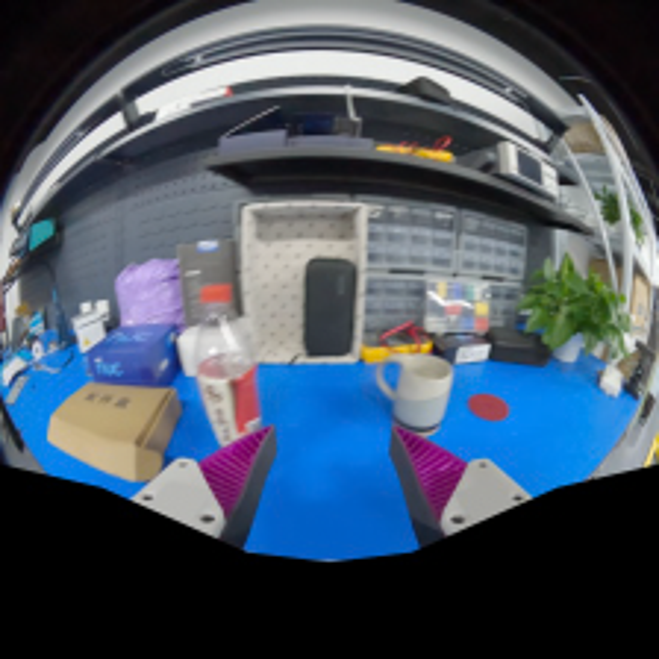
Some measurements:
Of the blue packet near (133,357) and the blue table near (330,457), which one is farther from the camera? The blue packet.
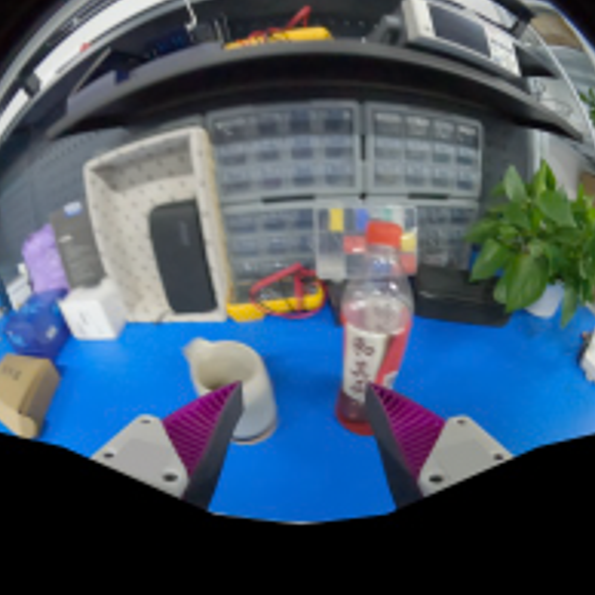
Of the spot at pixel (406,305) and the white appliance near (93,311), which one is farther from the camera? The white appliance near (93,311).
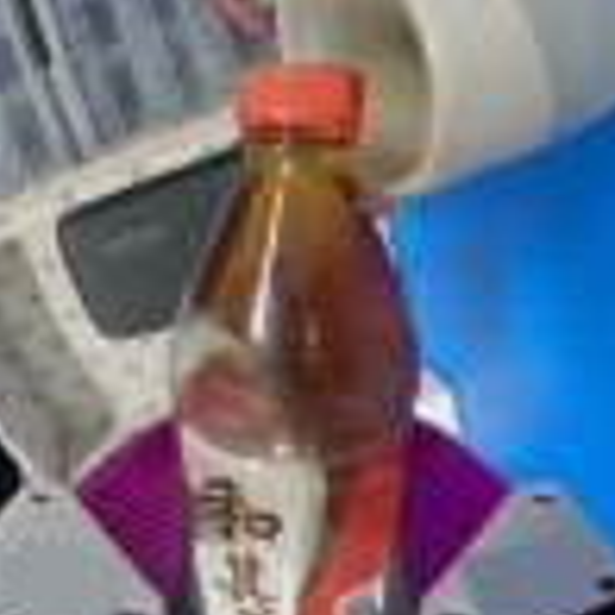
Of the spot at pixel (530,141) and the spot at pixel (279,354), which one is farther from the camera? The spot at pixel (530,141).
